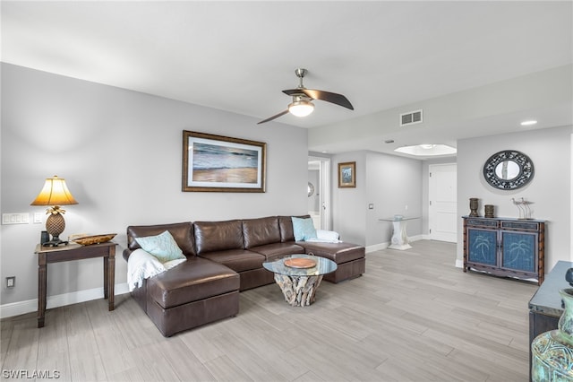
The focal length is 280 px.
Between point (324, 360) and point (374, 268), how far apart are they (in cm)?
293

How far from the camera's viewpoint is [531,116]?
349 cm

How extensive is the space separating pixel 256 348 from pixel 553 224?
4581mm

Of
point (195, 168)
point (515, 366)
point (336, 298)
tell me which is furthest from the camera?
point (195, 168)

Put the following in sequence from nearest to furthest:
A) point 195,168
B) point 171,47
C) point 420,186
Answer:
point 171,47
point 195,168
point 420,186

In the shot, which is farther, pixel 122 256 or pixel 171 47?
pixel 122 256

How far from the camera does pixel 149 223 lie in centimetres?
389

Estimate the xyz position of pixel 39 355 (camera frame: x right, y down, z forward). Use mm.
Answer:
(-1993, 1328, 2283)

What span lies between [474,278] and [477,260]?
1.18 feet

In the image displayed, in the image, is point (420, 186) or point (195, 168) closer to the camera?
point (195, 168)

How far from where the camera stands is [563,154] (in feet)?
13.3

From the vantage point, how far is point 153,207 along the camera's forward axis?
12.9 ft

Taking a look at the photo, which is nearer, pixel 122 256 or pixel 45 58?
pixel 45 58

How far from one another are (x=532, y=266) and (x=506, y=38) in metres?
3.37

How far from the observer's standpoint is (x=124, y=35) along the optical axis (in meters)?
2.42

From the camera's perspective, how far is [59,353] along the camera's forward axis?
2.31 m

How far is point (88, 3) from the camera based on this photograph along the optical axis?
6.60 ft

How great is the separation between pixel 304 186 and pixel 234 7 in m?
4.04

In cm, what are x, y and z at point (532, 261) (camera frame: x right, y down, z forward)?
(356, 102, 410)

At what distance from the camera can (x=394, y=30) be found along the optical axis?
2326 millimetres

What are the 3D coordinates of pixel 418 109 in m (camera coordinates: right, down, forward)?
(1.91, -1.17, 4.09)

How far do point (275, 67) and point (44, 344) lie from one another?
335 cm

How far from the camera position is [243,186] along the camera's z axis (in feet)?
15.9
